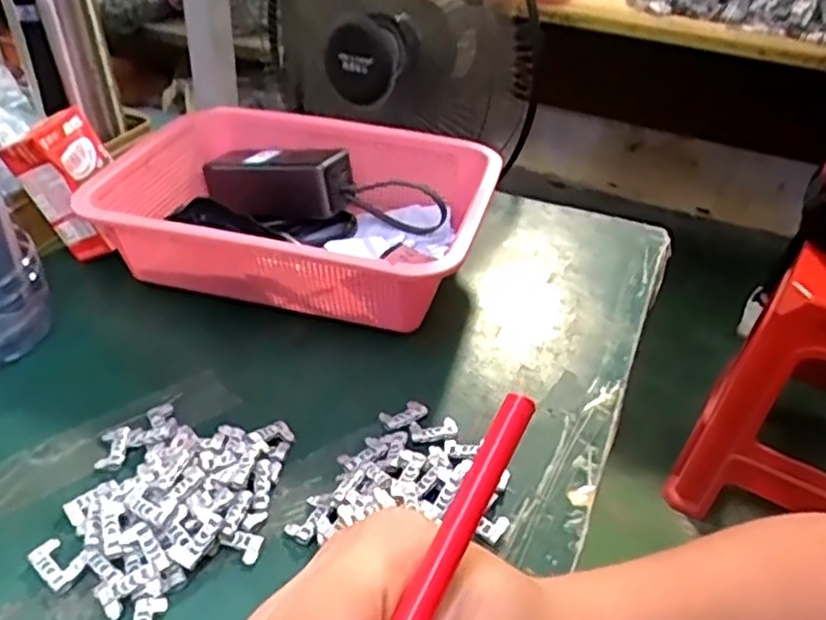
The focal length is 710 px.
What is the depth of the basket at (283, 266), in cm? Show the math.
Edge pixels: (82, 185), (465, 258)
Real size ≈ 33.1 cm
Apparent size = √((465 - 82)² + (258 - 185)²) = 390 px
Distance from the camera = focal length × real size / apparent size = 710 × 33.1 / 390 = 60.3 cm
